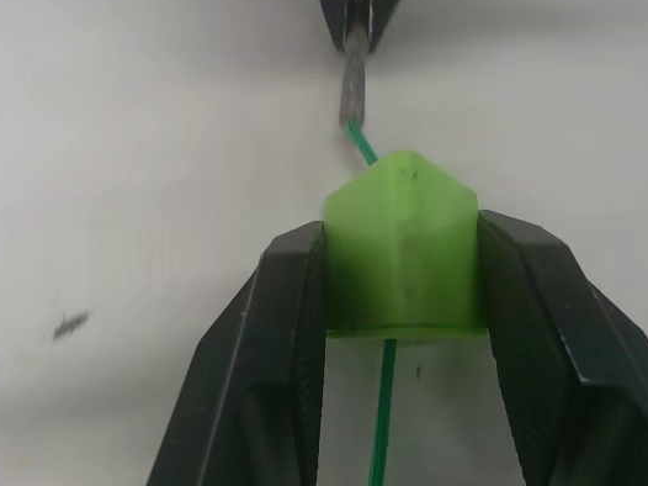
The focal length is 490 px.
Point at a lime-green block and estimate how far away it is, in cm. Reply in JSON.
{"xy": [400, 243], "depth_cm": 8.1}
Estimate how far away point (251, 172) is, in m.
0.111
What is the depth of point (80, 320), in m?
0.099
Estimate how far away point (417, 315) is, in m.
0.079
